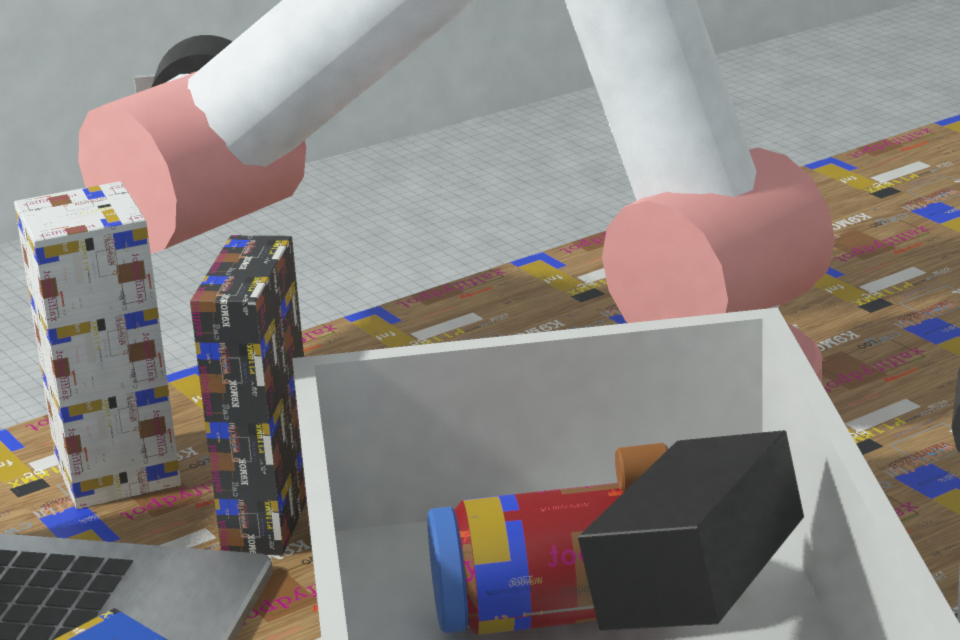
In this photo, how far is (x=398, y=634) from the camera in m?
1.269

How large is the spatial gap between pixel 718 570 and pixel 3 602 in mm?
454

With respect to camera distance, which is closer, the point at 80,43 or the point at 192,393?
the point at 192,393

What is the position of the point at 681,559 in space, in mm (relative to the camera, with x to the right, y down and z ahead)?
(100, 119, 1090)

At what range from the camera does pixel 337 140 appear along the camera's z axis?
13.302 ft

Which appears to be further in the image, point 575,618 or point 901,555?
point 575,618

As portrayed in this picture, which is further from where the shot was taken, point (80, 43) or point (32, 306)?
point (80, 43)

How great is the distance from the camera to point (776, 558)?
4.331ft

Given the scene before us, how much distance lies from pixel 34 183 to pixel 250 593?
8.449 feet

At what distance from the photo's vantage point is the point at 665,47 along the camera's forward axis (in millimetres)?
1405

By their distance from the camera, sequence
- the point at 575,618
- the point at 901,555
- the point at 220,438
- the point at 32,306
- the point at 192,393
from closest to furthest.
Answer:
the point at 901,555 < the point at 575,618 < the point at 220,438 < the point at 32,306 < the point at 192,393

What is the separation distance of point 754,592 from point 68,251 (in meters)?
0.463

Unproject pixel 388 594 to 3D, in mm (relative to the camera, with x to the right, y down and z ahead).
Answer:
(-54, 163, 1308)

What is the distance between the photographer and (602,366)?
1349mm

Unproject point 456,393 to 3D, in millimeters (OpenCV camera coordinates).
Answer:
(-14, 45, 1345)

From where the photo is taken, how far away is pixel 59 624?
1282 mm

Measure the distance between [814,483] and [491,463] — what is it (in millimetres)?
215

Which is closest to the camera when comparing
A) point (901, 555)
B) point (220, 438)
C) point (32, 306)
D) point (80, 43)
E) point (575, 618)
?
point (901, 555)

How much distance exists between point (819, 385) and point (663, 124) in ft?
0.761

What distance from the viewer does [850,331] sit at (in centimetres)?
159.2

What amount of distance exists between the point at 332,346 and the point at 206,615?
14.61 inches

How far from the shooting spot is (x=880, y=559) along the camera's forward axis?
1128 millimetres

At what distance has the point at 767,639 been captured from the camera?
4.083 feet
